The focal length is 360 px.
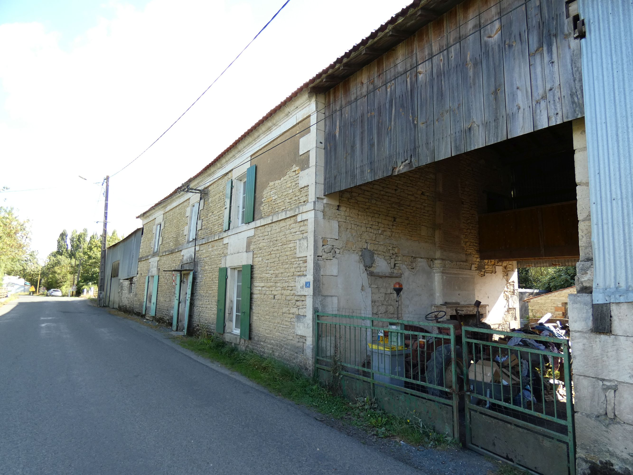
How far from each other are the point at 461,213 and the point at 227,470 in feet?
27.2

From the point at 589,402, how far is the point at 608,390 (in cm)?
19

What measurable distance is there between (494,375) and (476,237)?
6.54m

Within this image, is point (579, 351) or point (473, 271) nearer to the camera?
point (579, 351)

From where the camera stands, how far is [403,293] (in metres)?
8.00

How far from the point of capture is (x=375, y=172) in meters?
5.92

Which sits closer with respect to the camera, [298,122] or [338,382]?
[338,382]

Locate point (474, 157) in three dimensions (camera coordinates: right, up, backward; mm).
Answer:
(4481, 2267, -10266)

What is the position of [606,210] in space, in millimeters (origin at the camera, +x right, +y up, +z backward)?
(2596, 245, -3244)

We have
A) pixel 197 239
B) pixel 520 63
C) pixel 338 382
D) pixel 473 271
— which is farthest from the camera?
pixel 197 239

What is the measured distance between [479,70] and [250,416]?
17.3 feet

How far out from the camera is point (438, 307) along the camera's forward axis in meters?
8.61

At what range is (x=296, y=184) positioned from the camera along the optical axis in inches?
299

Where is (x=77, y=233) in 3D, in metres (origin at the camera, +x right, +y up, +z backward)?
(-40.28, 0.74, -61.12)

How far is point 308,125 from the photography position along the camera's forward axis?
7453 millimetres

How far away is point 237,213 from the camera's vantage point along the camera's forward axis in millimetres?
10188

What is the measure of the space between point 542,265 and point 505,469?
8.99 m

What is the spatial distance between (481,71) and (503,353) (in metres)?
3.92

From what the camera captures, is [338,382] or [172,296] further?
[172,296]

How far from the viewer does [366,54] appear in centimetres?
599

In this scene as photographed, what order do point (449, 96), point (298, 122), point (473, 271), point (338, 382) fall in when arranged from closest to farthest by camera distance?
point (449, 96), point (338, 382), point (298, 122), point (473, 271)

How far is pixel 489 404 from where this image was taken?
162 inches

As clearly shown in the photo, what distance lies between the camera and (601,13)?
11.3 feet
